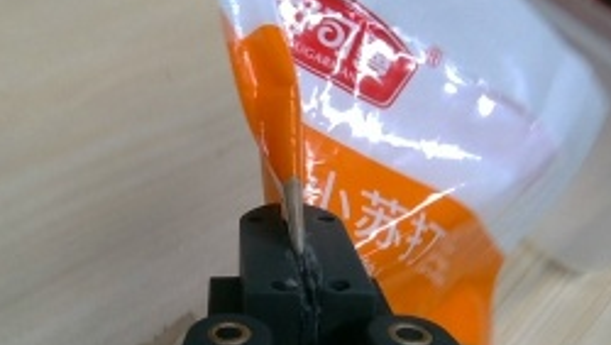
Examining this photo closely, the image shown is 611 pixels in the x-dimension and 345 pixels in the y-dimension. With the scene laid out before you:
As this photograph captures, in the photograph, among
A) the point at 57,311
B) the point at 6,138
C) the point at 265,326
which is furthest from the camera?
the point at 6,138

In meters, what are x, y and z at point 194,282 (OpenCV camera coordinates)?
(-0.042, 0.042, 0.194)

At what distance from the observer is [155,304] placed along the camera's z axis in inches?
7.23

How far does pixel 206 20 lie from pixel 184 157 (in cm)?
9.8

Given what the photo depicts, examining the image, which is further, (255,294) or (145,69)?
(145,69)

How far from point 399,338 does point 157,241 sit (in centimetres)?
14.5

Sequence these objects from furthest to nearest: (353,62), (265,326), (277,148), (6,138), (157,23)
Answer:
1. (157,23)
2. (6,138)
3. (353,62)
4. (277,148)
5. (265,326)

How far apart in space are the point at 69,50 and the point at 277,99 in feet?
0.625

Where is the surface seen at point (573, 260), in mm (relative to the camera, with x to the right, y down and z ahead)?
(119, 40, 251)

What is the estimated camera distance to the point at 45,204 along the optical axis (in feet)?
0.641

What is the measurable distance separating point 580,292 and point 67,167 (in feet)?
0.749

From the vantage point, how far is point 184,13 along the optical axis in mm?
290

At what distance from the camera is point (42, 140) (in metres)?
0.213

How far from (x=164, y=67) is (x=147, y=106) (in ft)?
0.094

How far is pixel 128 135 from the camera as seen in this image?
228mm

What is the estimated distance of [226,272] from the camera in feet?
0.660

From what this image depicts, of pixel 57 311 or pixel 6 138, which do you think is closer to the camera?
pixel 57 311

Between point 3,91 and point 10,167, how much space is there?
4.3 cm

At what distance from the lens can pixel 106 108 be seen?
23.4cm

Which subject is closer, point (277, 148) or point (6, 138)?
point (277, 148)

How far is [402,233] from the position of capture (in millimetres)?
145

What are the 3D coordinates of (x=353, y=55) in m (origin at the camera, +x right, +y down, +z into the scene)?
(0.011, -0.029, 0.135)

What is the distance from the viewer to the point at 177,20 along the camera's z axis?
0.935 feet
